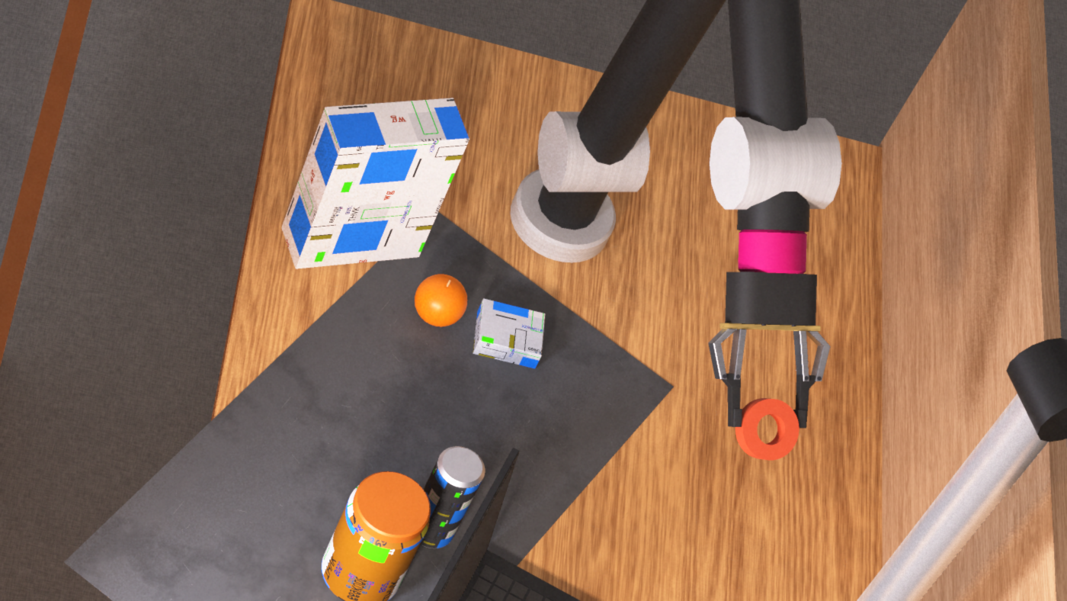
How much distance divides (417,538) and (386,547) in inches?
1.41

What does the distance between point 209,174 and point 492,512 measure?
1.690 metres

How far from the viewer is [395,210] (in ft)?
10.592

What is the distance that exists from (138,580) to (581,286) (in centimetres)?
71.2

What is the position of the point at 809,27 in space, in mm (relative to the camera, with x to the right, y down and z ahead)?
(511, -504, 5148)

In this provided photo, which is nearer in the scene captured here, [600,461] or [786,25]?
[786,25]

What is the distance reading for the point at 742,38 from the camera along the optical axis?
9.428 ft

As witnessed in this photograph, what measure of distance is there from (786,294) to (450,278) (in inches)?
20.53

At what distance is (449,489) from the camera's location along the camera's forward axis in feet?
9.815

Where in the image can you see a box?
(509, 333)

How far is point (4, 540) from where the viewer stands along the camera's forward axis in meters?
4.012

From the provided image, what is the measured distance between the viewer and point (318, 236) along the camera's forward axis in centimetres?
322.1

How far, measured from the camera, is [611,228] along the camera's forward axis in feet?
11.160

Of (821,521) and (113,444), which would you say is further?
(113,444)

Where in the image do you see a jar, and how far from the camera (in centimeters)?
(376, 538), 291.0 centimeters

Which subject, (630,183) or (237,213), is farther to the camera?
(237,213)

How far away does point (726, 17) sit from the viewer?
509.9 centimetres

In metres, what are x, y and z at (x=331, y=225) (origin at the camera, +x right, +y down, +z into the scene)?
(-0.233, -0.087, 3.211)

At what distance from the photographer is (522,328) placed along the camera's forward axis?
3.274 metres
